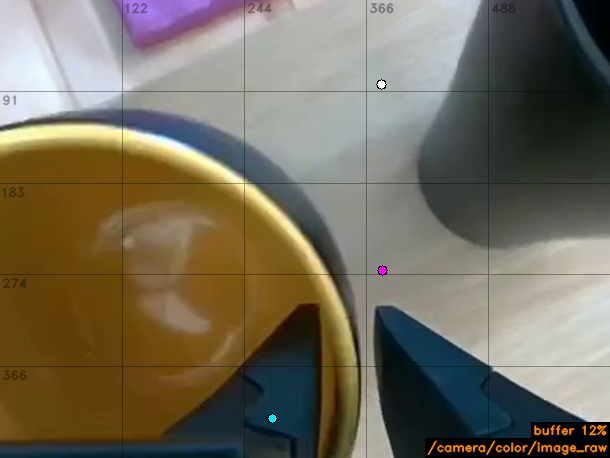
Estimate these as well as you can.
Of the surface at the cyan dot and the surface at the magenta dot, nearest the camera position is the surface at the cyan dot.
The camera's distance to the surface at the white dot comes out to 0.22 m.
